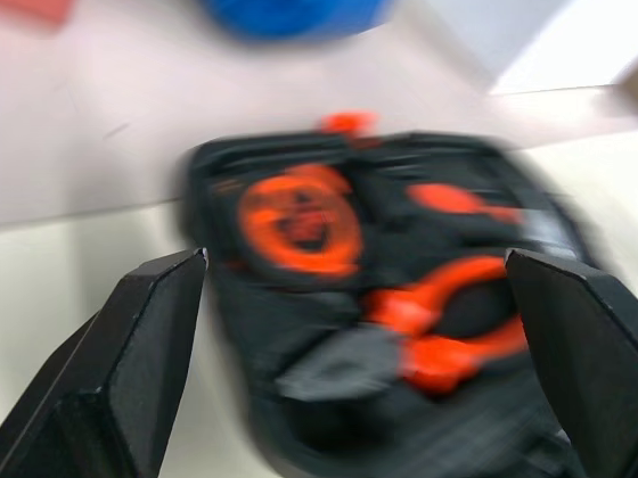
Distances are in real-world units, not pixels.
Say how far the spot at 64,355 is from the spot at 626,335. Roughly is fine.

About 8 centimeters

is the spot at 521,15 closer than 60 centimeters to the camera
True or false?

True

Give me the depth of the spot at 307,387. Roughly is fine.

About 15 centimeters

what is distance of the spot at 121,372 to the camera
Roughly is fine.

About 6 centimeters

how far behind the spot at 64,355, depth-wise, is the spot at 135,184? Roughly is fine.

About 13 centimeters

